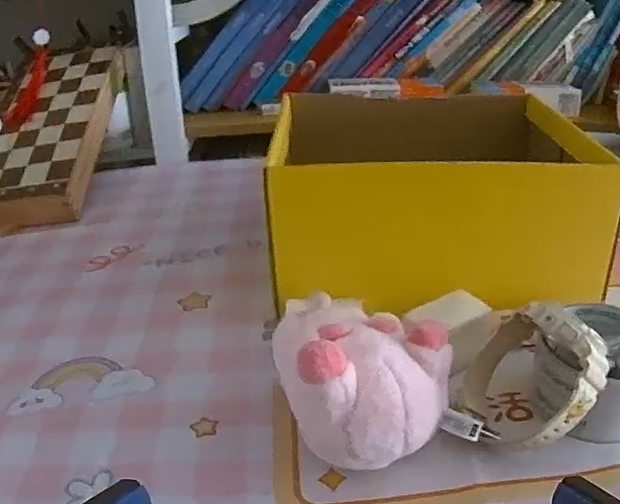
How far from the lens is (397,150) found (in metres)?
0.561

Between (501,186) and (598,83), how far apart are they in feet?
1.851

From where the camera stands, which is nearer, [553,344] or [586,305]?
[553,344]

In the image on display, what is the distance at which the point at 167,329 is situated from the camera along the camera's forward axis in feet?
1.402

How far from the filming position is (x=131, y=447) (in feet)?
1.063

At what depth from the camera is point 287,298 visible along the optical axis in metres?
0.402

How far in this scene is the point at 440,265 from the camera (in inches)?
15.27

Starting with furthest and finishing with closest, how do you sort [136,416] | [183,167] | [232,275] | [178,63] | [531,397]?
[178,63] → [183,167] → [232,275] → [136,416] → [531,397]

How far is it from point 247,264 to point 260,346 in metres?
0.115

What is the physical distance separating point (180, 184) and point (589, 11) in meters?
0.593

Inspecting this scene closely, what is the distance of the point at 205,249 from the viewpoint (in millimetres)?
538

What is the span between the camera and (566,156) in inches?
18.18

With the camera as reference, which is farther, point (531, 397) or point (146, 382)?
point (146, 382)

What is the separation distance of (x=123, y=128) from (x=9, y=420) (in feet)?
1.751

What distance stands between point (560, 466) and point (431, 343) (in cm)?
9.9

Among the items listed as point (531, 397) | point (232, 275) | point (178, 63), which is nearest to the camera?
point (531, 397)

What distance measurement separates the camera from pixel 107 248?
553 millimetres

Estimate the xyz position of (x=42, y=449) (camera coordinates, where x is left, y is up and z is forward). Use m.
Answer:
(0.158, -0.110, 0.323)

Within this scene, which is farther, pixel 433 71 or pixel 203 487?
pixel 433 71

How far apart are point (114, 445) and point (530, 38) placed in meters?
0.728

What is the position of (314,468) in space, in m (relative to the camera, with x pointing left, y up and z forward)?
(-0.002, -0.111, 0.303)

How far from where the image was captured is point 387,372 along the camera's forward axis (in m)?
0.275

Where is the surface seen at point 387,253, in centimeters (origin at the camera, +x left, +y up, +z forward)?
(-4.8, -0.1, 38.3)
